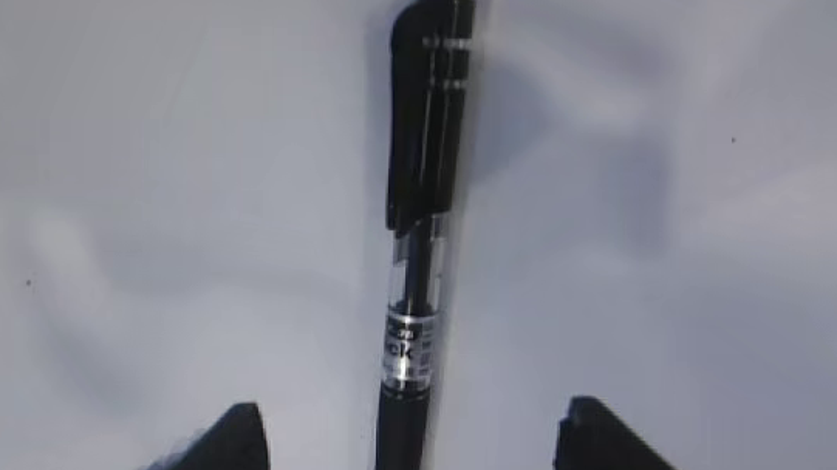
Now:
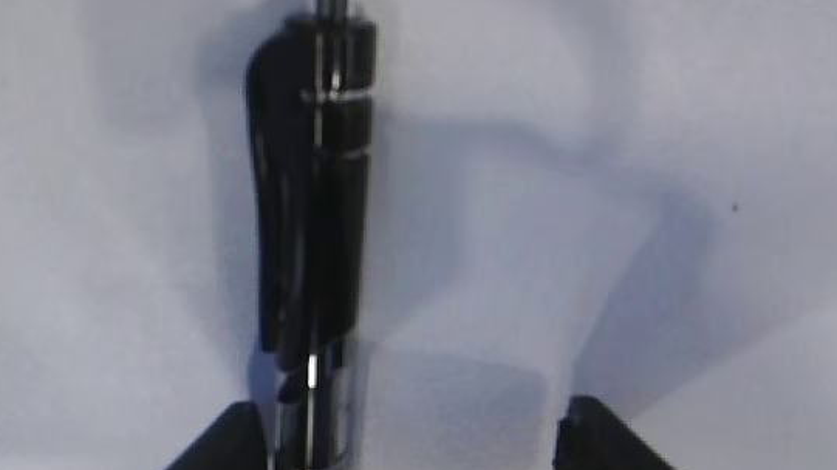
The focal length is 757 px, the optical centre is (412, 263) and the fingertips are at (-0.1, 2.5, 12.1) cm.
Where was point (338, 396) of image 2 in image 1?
[435, 263]
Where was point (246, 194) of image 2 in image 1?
[385, 118]
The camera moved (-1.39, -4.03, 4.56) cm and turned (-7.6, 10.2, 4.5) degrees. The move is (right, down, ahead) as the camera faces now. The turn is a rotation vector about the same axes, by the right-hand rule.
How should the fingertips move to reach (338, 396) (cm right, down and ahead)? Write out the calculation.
In image 1: (435, 263)
Lens distortion: small
Without the rotation = (435, 263) rotated by (7.6, -10.2, -4.5) degrees = (295, 165)
Shift in y = 165 - 396 = -231 px
Pixels from centre = 165 - 263 = -98 px
Depth = (focal length * move down - pixels from centre * move ahead) / shift = (757 * (-4.03) - (-98) * 4.56) / (-231) = (-3050.71 - (-446.88)) / (-231) = -2603.83 / (-231) = 11.3 cm
Right of the camera = (x - centre x) * depth / focal length = (338 - 412) * 11.3 / 757 = -1.1 cm
Down from the camera = (y - centre y) * depth / focal length = (396 - 263) * 11.3 / 757 = 2.0 cm
From the fingertips = (right, down, depth) - fingertips = (-1.1, 2.0, 11.3) - (-0.1, 2.5, 12.1) = (-1.0, -0.5, -0.8) cm
Would the fingertips close on that exact spot? yes
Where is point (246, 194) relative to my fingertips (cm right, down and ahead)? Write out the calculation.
In image 1: (385, 118)
Lens distortion: small
Without the rotation = (385, 118) rotated by (7.6, -10.2, -4.5) degrees = (228, 14)
Shift in y = 14 - 194 = -180 px
Pixels from centre = 14 - 263 = -249 px
Depth = (focal length * move down - pixels from centre * move ahead) / shift = (757 * (-4.03) - (-249) * 4.56) / (-180) = (-3050.71 - (-1135.44)) / (-180) = -1915.27 / (-180) = 10.6 cm
Right of the camera = (x - centre x) * depth / focal length = (246 - 412) * 10.6 / 757 = -2.3 cm
Down from the camera = (y - centre y) * depth / focal length = (194 - 263) * 10.6 / 757 = -1.0 cm
From the fingertips = (right, down, depth) - fingertips = (-2.3, -1.0, 10.6) - (-0.1, 2.5, 12.1) = (-2.2, -3.5, -1.5) cm
Would the fingertips close on that exact spot? no
